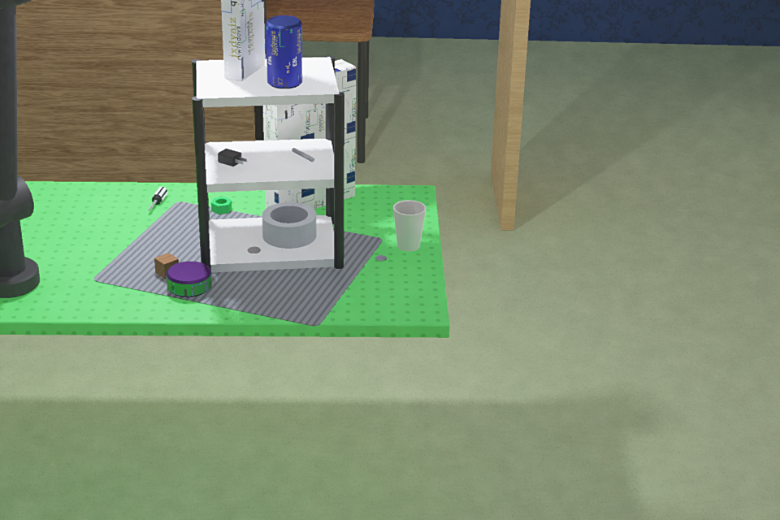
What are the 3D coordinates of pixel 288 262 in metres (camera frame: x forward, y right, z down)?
(2.670, -0.198, 0.006)

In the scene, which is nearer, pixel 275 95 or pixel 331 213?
pixel 275 95

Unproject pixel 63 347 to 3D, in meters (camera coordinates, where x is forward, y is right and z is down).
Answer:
(3.591, -0.857, 0.230)

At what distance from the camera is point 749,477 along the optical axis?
124.75 inches

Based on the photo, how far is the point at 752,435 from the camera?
3310 millimetres

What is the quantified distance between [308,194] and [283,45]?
46.9cm

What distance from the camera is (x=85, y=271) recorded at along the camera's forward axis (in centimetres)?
265.5

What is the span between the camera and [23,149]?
4.131 meters

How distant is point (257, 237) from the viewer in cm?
274.9

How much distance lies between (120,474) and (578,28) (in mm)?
3236

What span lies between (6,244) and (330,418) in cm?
107.0

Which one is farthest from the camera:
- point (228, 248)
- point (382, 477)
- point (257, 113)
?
point (257, 113)

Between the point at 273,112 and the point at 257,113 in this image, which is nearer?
the point at 273,112

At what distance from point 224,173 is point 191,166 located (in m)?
1.593

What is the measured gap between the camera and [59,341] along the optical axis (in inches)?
142.31

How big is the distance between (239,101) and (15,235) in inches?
19.14

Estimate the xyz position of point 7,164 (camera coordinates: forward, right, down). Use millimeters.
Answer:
(2442, -683, -171)

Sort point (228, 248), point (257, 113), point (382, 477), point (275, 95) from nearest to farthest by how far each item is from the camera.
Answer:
point (275, 95), point (228, 248), point (382, 477), point (257, 113)

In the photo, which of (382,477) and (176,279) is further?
(382,477)

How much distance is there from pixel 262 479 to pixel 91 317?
2.549 feet

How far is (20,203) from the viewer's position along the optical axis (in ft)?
8.226

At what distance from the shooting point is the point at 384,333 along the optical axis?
2.515 m

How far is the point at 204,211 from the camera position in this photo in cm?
258.2
